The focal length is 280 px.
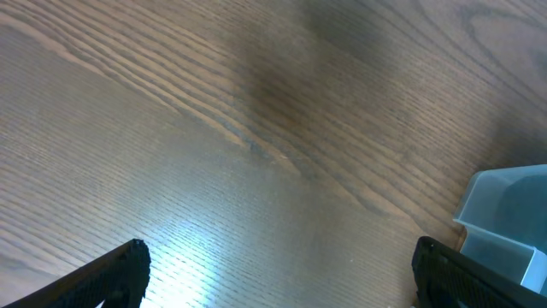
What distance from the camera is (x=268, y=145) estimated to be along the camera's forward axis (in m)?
0.286

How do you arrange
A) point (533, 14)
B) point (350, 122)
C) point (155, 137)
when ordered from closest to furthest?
1. point (155, 137)
2. point (350, 122)
3. point (533, 14)

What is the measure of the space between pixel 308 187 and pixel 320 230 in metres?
0.046

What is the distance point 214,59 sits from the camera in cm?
28.3

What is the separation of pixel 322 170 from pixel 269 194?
2.38 inches

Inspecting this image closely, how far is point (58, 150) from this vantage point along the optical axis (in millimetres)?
264

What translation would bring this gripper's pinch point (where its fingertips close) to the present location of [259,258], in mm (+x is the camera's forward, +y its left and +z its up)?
(185, 15, -71)

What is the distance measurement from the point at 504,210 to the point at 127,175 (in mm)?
362

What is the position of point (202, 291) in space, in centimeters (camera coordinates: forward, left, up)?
(27.3, 7.3, -13.5)

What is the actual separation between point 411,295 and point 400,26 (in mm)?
294

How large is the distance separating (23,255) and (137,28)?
0.794 ft

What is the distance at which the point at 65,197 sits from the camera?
0.263 meters

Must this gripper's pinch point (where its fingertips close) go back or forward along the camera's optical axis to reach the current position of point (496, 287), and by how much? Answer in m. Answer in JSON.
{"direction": "back", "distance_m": 0.033}

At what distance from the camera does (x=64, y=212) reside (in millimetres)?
263

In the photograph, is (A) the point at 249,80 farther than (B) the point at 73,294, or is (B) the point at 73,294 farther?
(A) the point at 249,80

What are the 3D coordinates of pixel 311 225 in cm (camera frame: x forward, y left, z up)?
(28.7, -3.7, -7.3)

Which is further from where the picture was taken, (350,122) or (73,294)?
(350,122)

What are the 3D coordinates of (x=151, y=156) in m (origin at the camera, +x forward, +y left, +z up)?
(0.273, 0.122, -0.002)

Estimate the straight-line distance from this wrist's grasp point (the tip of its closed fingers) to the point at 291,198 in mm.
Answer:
192

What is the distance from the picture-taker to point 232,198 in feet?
0.917

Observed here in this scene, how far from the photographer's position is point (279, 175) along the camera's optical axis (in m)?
0.285

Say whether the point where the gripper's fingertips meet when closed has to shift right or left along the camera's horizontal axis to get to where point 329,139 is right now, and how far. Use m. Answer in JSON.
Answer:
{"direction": "right", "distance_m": 0.058}

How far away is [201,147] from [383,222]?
0.675 feet

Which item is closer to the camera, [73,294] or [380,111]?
[73,294]

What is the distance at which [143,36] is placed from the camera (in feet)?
0.909

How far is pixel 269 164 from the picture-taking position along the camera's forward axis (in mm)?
285

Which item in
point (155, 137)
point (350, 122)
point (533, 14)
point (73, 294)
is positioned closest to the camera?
point (73, 294)
